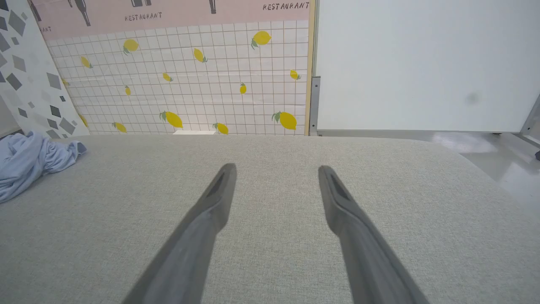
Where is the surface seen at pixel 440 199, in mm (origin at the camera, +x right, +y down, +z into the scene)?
(251, 73, 304)

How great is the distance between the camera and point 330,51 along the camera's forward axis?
968 mm

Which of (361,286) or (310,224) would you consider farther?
(310,224)

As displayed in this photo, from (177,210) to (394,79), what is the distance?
1099 millimetres

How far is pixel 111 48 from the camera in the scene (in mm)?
915

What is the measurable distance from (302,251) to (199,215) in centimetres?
19.5

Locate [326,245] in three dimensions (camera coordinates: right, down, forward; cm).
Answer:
(6.5, 11.1, 24.3)

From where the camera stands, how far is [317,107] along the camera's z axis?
109.7 cm

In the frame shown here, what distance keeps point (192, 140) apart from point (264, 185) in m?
0.250

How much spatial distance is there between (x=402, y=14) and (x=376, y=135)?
22.66 inches

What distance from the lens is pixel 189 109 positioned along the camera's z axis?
1.025 meters

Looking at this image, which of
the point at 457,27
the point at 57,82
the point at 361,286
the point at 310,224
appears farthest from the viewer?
the point at 57,82

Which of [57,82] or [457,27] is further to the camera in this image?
[57,82]

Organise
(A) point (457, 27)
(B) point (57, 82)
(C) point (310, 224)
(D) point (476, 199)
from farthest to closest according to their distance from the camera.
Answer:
(B) point (57, 82), (A) point (457, 27), (D) point (476, 199), (C) point (310, 224)

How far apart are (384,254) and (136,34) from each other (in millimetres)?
1148

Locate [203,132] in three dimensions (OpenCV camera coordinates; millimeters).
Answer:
(-354, -95, 1082)

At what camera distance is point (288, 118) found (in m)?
0.985

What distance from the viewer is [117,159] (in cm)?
42.0

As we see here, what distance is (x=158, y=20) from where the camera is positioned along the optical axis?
0.837 metres

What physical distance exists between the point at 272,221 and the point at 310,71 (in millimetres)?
751

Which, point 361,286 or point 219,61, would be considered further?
point 219,61

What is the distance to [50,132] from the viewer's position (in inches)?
47.06

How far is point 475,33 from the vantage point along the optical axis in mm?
861
